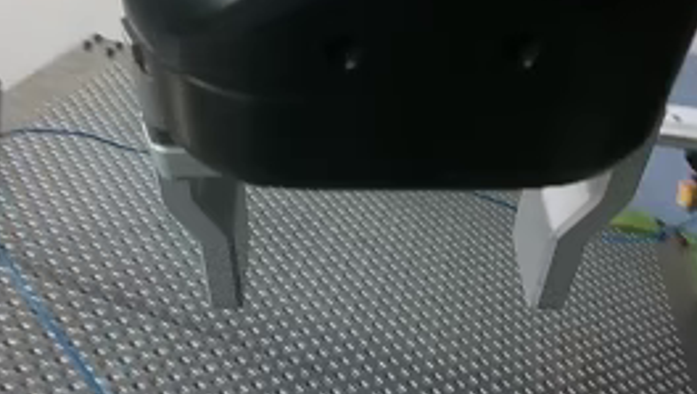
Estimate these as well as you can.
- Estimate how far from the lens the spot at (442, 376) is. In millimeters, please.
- 679 millimeters.
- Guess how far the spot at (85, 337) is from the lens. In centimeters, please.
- 60.3 centimeters.
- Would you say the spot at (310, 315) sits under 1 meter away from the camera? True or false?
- True.
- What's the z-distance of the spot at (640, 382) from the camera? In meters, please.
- 0.749 meters.
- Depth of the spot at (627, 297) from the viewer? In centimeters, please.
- 87.6 centimeters.
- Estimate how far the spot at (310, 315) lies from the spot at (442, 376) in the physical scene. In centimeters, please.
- 12.5 centimeters.
